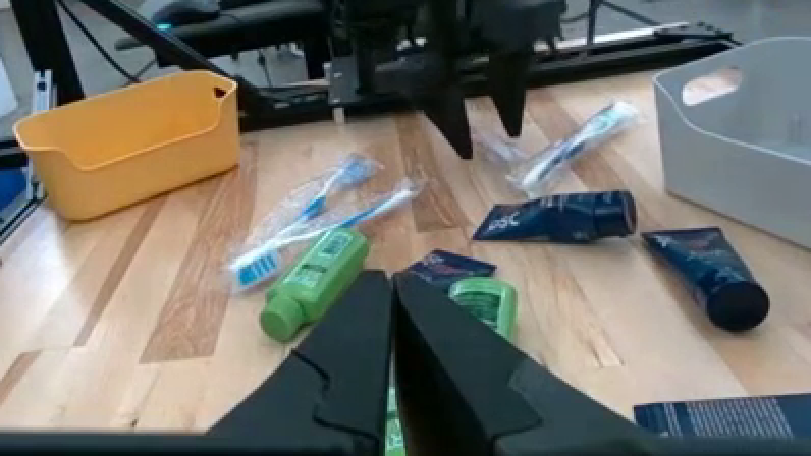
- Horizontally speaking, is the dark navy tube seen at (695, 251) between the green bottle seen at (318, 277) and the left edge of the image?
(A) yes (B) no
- B
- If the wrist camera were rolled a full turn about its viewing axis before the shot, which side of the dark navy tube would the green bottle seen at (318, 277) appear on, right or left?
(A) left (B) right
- A
